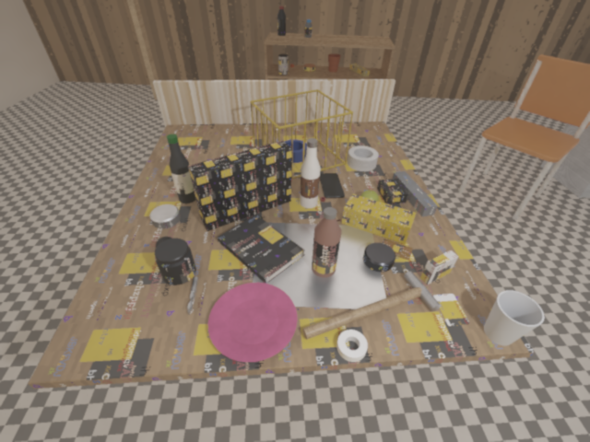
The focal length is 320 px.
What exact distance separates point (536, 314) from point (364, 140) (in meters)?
0.963

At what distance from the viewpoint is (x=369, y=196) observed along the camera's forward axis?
3.363ft

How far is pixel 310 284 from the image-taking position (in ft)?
2.685

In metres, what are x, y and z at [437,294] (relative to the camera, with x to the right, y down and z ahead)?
(0.363, 0.187, 0.805)

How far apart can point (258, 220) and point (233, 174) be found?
0.543 feet

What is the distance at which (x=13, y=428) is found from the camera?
3.781 ft

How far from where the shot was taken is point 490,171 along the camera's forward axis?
2.509 m

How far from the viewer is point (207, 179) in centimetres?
85.6

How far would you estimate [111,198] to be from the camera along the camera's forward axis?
2.176m

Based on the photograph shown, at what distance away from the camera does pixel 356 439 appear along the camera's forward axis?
3.751 ft

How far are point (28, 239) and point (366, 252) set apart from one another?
6.694ft

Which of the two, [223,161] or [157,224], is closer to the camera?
[223,161]

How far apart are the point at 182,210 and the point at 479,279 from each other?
90.3cm

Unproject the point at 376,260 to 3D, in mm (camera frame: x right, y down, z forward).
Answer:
(217, 104, 839)

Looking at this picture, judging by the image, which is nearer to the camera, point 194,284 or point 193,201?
point 194,284

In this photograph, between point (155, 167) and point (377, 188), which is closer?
point (377, 188)

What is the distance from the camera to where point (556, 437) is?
1.157m
